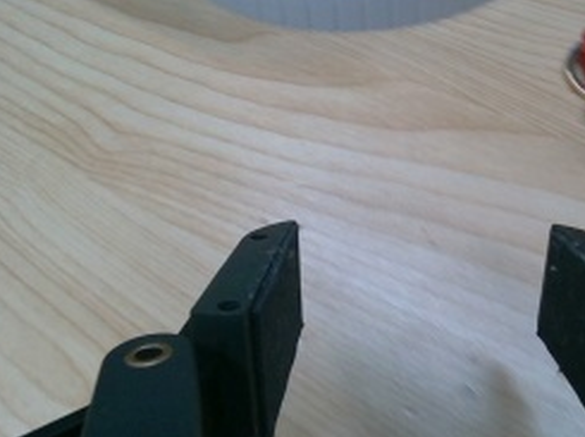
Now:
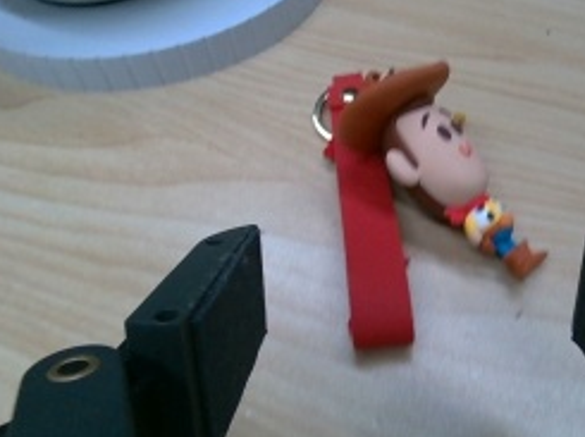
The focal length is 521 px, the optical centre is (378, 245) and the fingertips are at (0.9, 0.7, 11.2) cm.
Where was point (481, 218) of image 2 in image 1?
out of view
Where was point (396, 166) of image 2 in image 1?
out of view
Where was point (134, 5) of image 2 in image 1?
out of view
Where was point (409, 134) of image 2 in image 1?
out of view
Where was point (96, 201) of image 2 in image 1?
[344, 141]
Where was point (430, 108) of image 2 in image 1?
out of view
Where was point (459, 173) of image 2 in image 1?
out of view
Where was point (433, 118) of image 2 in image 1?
out of view
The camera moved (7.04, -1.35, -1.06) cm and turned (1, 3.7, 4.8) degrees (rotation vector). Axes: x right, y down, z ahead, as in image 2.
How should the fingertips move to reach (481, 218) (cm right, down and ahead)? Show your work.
Match in image 1: out of view, so can't triangulate
Depth ≈ 14.7 cm
Right of the camera = (x - centre x) × depth / focal length = (481 - 378) × 14.7 / 521 = 2.9 cm
Down from the camera = (y - centre y) × depth / focal length = (218 - 245) × 14.7 / 521 = -0.8 cm
From the fingertips = (right, down, depth) - fingertips = (2.9, -0.8, 14.7) - (0.9, 0.7, 11.2) = (2.0, -1.5, 3.5) cm
Would the fingertips close on that exact spot? no
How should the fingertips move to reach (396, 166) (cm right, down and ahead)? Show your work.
Match in image 1: out of view, so can't triangulate
Depth ≈ 14.5 cm
Right of the camera = (x - centre x) × depth / focal length = (396 - 378) × 14.5 / 521 = 0.5 cm
Down from the camera = (y - centre y) × depth / focal length = (166 - 245) × 14.5 / 521 = -2.2 cm
From the fingertips = (right, down, depth) - fingertips = (0.5, -2.2, 14.5) - (0.9, 0.7, 11.2) = (-0.4, -2.9, 3.3) cm
Would the fingertips close on that exact spot? no
